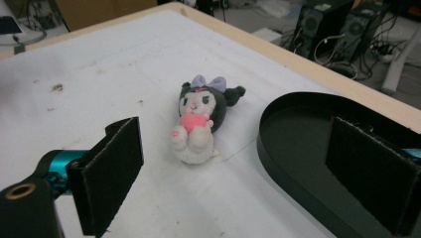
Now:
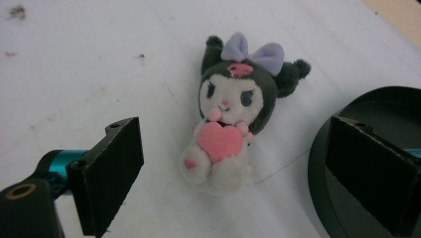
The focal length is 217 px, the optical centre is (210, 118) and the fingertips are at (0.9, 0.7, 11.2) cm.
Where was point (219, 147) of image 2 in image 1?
[192, 122]
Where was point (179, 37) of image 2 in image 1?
[164, 89]
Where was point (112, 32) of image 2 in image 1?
[121, 91]
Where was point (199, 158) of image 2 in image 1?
[180, 129]
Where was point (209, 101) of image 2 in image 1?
[184, 107]
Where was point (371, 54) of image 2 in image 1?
[287, 85]
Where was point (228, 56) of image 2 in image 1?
[194, 85]
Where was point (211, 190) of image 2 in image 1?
[190, 152]
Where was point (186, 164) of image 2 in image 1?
[172, 134]
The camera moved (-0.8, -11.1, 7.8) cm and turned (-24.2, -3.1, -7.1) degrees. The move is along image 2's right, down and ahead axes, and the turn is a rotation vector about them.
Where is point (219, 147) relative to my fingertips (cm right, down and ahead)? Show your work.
In image 1: (192, 122)
Lens distortion: small
Without the rotation = (192, 122) rotated by (24.2, 3.1, 7.1) degrees = (209, 24)
Parallax in y = 24 - 147 = -123 px
Pixels from centre = 24 - 118 = -94 px
Depth = (focal length × move down - pixels from centre × move ahead) / parallax = (217 × (-11.1) - (-94) × 7.8) / (-123) = (-2408.7 - (-733.2)) / (-123) = -1675.5 / (-123) = 13.6 cm
Right of the camera = (x - centre x) × depth / focal length = (219 - 210) × 13.6 / 217 = 0.6 cm
Down from the camera = (y - centre y) × depth / focal length = (147 - 118) × 13.6 / 217 = 1.8 cm
From the fingertips = (right, down, depth) - fingertips = (0.6, 1.8, 13.6) - (0.9, 0.7, 11.2) = (-0.3, 1.1, 2.4) cm
Would the fingertips close on that exact spot? no
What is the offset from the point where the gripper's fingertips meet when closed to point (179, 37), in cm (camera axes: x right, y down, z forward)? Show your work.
In image 1: (164, 89)
Lens distortion: small
Without the rotation = (164, 89) rotated by (24.2, 3.1, 7.1) degrees = (180, -22)
Parallax in y = -22 - 37 = -59 px
Pixels from centre = -22 - 118 = -140 px
Depth = (focal length × move down - pixels from centre × move ahead) / parallax = (217 × (-11.1) - (-140) × 7.8) / (-59) = (-2408.7 - (-1092)) / (-59) = -1316.7 / (-59) = 22.3 cm
Right of the camera = (x - centre x) × depth / focal length = (179 - 210) × 22.3 / 217 = -3.2 cm
Down from the camera = (y - centre y) × depth / focal length = (37 - 118) × 22.3 / 217 = -8.3 cm
From the fingertips = (right, down, depth) - fingertips = (-3.2, -8.3, 22.3) - (0.9, 0.7, 11.2) = (-4.1, -9.0, 11.1) cm
Would the fingertips close on that exact spot? no
